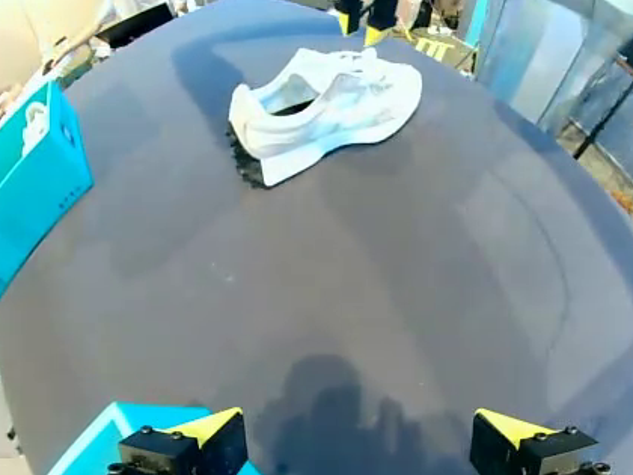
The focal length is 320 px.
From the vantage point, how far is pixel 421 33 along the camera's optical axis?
84.51 inches

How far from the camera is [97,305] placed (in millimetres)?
331

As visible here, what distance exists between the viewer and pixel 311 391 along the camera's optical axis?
0.270m

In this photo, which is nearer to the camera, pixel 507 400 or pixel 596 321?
pixel 507 400

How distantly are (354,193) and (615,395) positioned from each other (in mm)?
422

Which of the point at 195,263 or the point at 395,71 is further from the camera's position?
the point at 395,71

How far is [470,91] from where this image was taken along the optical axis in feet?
1.594

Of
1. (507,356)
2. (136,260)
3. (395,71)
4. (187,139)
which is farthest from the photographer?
(187,139)

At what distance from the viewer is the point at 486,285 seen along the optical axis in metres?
0.308

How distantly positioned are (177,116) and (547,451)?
59.8 cm

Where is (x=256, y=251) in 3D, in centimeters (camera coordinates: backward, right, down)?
(-34.6, -6.5, 1.4)

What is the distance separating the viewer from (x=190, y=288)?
331 mm

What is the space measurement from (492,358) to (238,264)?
0.285 meters

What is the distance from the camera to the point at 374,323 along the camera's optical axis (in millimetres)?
298

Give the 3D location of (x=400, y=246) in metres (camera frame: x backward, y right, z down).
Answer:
(-0.337, 0.090, 0.009)

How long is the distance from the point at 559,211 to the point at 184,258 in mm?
495

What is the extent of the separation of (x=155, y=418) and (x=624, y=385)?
508 millimetres

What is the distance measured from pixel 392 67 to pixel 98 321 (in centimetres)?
50.9

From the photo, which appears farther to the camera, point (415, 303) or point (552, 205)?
point (552, 205)

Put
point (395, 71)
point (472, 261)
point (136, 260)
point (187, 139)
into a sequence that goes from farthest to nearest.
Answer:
point (187, 139), point (395, 71), point (136, 260), point (472, 261)

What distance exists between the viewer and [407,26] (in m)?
2.085

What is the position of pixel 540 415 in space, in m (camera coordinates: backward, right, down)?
(-0.231, 0.230, 0.177)

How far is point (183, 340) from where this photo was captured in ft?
0.992
